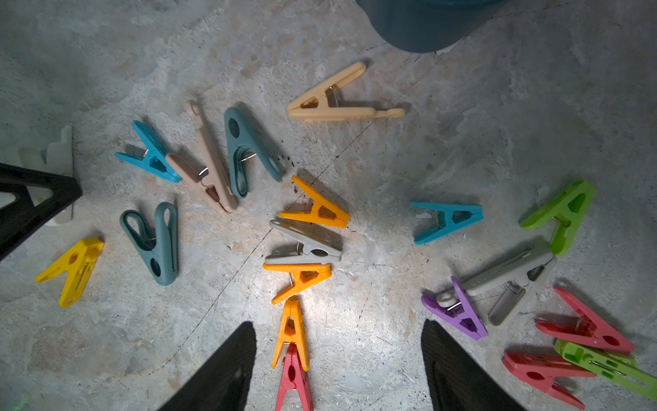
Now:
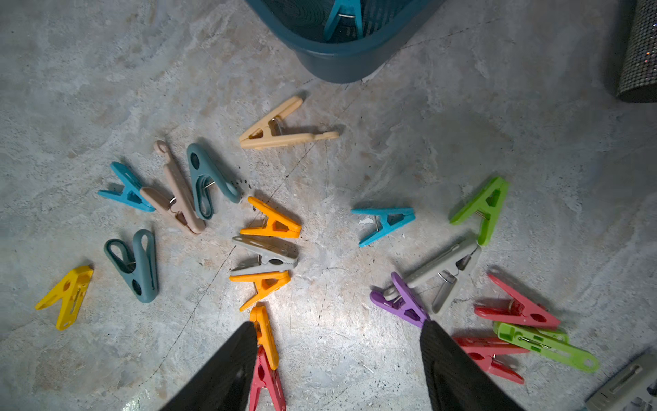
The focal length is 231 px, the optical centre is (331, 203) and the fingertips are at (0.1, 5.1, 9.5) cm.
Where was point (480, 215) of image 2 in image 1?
[555, 220]
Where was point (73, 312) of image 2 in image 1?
[78, 288]
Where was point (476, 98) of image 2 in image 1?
[567, 87]
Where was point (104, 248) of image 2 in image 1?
[120, 219]
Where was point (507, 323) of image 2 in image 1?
[574, 342]
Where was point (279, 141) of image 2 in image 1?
[335, 115]
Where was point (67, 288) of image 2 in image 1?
[73, 261]
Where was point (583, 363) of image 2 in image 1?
out of view
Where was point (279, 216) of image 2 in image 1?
[327, 202]
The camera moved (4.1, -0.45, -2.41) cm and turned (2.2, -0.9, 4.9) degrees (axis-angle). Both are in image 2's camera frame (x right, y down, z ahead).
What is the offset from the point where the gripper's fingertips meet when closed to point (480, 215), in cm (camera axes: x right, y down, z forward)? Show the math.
In image 1: (555, 220)
Lens distortion: small
Without the rotation = (555, 220) rotated by (-2.2, 0.9, -4.9) degrees = (564, 210)
Disparity in x = 564 − 480 = 84 px
Pixels from centre = 564 − 331 = 233 px
Depth = (focal length × move right − pixels from centre × move ahead) ÷ disparity = (231 × 4.1 − 233 × (-2.41)) ÷ 84 = (947.1 − (-561.53)) ÷ 84 = 1508.63 ÷ 84 = 18.0 cm
Right of the camera = (x − centre x) × depth ÷ focal length = (480 − 331) × 18.0 ÷ 231 = 11.6 cm
Down from the camera = (y − centre y) × depth ÷ focal length = (215 − 203) × 18.0 ÷ 231 = 0.9 cm
From the fingertips = (right, down, depth) − fingertips = (11.6, 0.9, 18.0) − (0.1, 5.1, 9.5) = (11.5, -4.2, 8.5) cm
Would closing now pinch that exact spot? no
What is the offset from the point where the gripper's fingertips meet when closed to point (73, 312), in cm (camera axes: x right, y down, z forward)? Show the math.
In image 1: (78, 288)
Lens distortion: small
Without the rotation = (78, 288) rotated by (-2.2, 0.9, -4.9) degrees = (90, 318)
Disparity in x = 90 − 73 = 17 px
Pixels from centre = 90 − 331 = -241 px
Depth = (focal length × move right − pixels from centre × move ahead) ÷ disparity = (231 × 4.1 − (-241) × (-2.41)) ÷ 17 = (947.1 − 580.81) ÷ 17 = 366.29 ÷ 17 = 21.5 cm
Right of the camera ≈ -24.1 cm
Down from the camera ≈ 9.5 cm
From the fingertips = (right, down, depth) − fingertips = (-24.1, 9.5, 21.5) − (0.1, 5.1, 9.5) = (-24.2, 4.4, 12.0) cm
Would closing now pinch that exact spot? no
